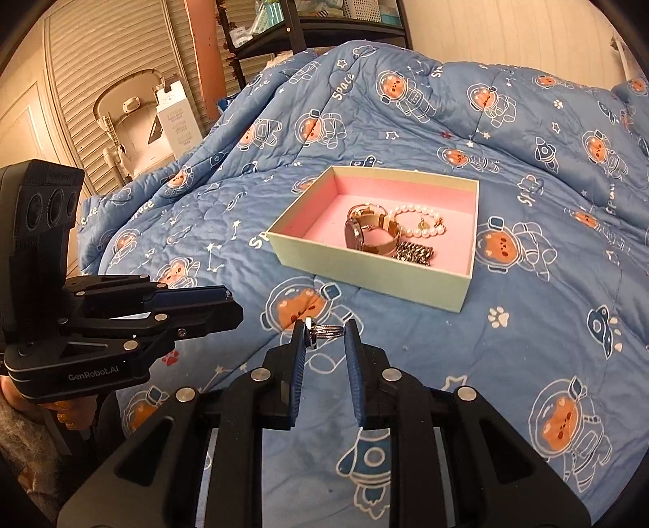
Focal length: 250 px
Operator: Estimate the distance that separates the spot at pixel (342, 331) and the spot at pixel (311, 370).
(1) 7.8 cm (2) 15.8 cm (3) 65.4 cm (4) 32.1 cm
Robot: 1
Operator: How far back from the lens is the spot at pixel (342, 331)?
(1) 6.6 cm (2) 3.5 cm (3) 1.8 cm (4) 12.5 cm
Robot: 4
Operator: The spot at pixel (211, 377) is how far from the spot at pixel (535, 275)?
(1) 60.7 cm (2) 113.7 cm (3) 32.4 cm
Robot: 3
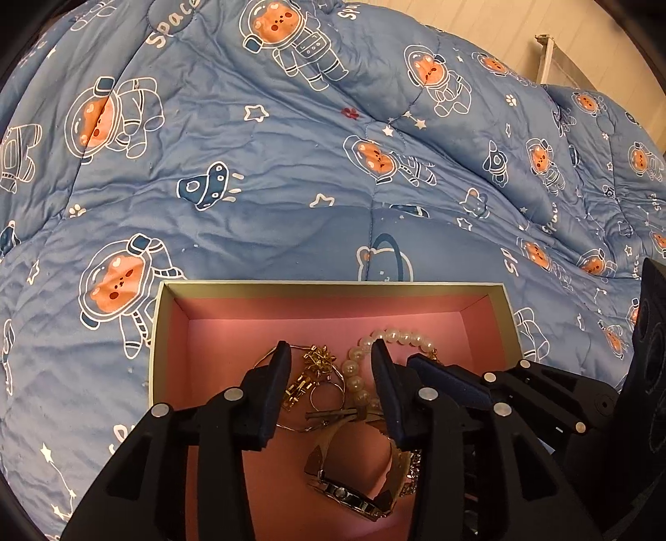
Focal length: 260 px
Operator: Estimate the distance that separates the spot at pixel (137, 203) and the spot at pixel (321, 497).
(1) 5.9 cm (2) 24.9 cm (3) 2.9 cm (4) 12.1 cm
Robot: 2
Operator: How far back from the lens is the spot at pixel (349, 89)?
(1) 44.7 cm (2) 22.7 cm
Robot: 2
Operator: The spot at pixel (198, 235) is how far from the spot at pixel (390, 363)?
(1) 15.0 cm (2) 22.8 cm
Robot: 1
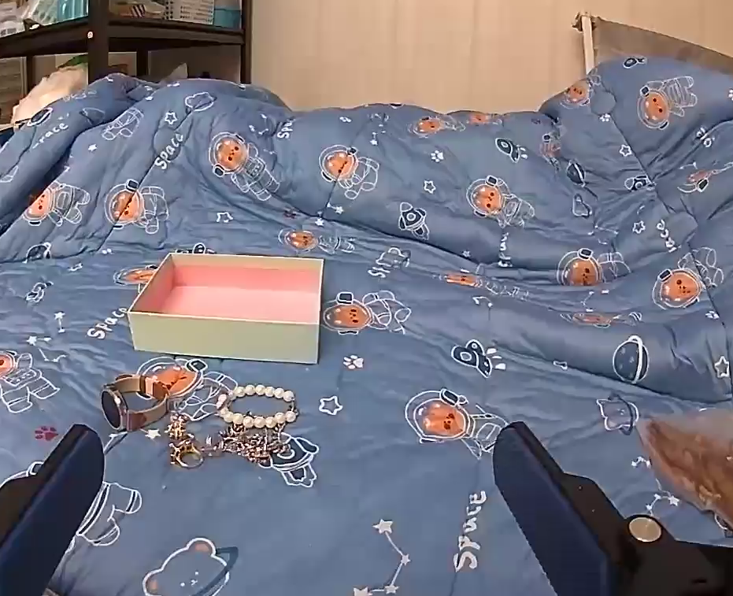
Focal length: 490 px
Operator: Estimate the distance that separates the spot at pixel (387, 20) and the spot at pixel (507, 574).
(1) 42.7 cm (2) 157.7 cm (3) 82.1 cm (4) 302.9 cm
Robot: 2
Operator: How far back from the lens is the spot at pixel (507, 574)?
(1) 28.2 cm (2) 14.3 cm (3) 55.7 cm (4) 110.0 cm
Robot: 1
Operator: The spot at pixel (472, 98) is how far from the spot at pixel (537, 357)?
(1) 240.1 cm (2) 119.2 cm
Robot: 2
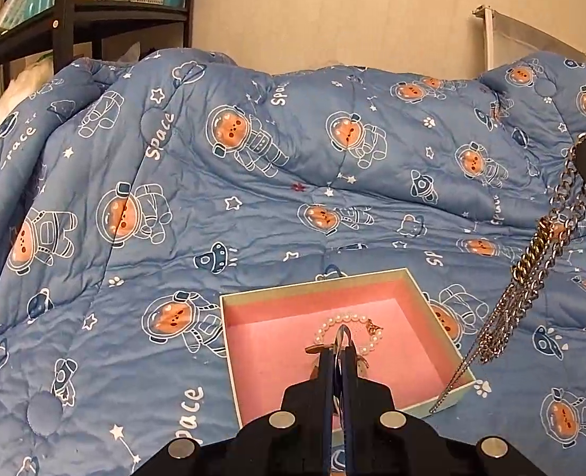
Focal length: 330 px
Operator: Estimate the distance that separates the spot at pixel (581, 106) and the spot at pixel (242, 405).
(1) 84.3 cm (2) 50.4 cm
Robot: 1
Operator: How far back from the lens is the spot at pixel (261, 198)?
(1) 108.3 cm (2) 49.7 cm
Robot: 2
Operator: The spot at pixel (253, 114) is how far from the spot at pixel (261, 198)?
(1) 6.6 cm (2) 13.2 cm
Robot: 2
